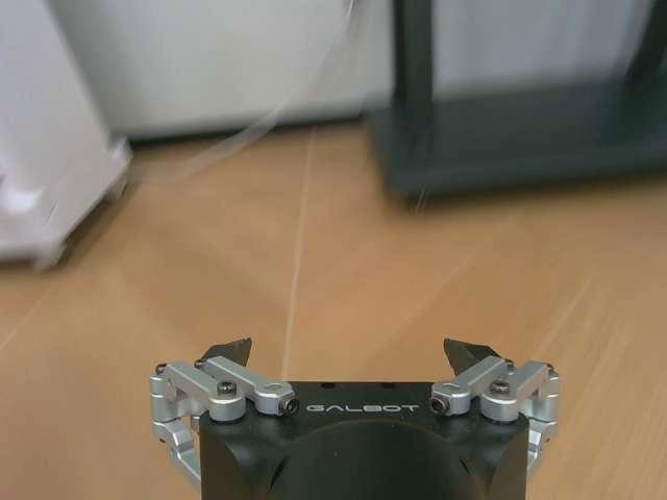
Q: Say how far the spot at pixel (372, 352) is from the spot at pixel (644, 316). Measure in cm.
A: ~32.3 centimeters
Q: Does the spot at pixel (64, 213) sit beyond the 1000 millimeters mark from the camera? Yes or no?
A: No
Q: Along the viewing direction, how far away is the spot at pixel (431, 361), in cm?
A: ~46.4 centimeters
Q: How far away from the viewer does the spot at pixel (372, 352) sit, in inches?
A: ~19.1 inches
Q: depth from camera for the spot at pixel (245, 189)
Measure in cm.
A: ~86.6 centimeters
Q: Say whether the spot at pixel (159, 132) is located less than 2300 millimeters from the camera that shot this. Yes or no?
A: Yes
